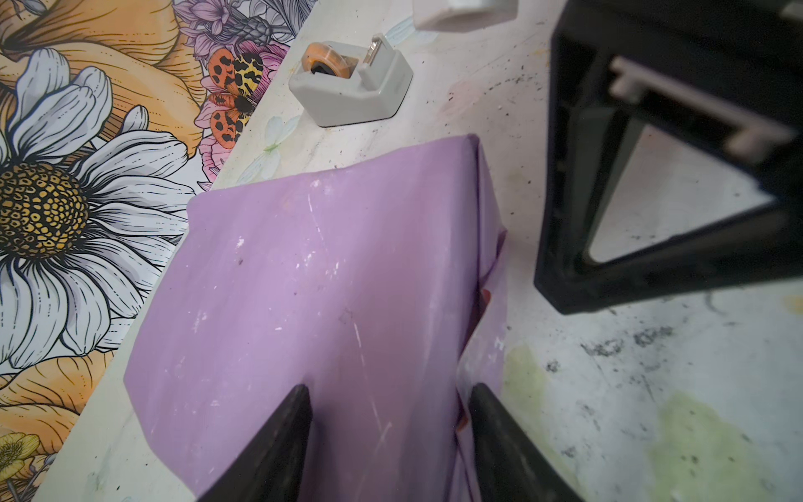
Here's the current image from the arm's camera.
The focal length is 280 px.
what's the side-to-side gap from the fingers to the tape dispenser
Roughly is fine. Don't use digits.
Three centimetres to the left

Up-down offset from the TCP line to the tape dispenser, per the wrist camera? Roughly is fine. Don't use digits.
Nine centimetres up

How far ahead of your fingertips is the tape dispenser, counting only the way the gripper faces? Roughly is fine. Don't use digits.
Twenty-three centimetres

